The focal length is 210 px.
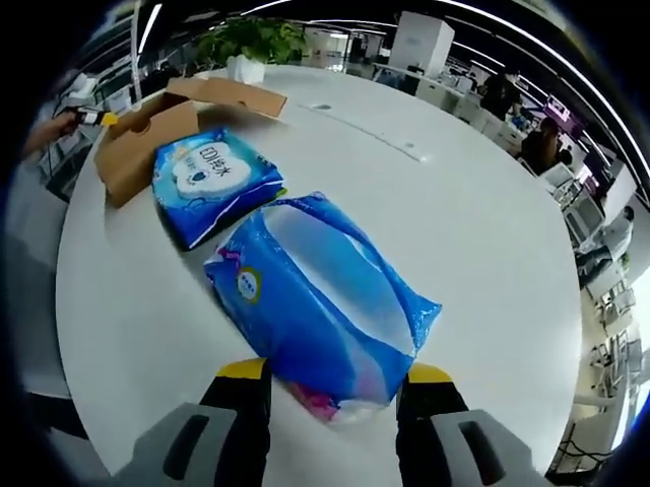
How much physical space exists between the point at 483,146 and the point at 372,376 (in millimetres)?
717

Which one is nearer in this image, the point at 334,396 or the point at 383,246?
the point at 334,396

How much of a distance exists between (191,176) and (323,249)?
0.166 metres

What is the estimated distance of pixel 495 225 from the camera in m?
0.243

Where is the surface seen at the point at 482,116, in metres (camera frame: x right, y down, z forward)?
(1.691, -1.651, 1.575)

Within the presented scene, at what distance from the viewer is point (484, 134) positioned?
67.94 inches

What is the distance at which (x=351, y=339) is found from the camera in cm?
8.7

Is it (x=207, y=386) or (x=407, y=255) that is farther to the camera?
(x=407, y=255)

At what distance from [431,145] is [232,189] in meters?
0.377

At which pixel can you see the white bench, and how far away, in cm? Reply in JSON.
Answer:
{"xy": [477, 203], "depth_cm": 26.4}

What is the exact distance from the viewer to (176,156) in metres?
0.180

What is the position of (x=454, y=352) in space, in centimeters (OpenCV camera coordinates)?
(9.5, 7.2, 14.0)

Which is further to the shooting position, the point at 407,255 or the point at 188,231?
the point at 407,255

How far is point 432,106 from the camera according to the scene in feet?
2.082

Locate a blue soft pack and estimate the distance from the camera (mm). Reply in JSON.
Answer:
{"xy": [314, 298], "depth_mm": 91}

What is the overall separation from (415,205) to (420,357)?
16.5 cm

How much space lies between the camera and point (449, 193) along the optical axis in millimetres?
260

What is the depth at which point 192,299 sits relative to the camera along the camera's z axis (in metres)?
0.135

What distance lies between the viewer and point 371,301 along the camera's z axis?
0.090 metres
